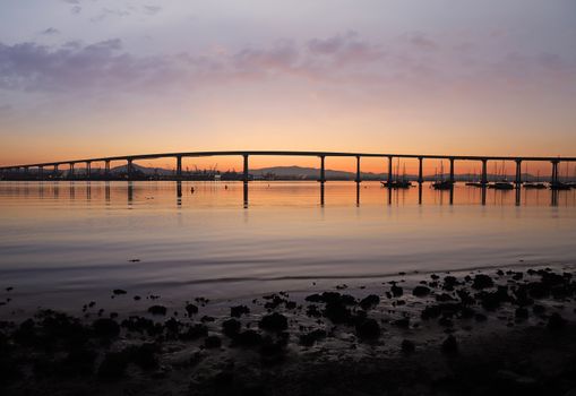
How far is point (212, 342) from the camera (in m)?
9.344
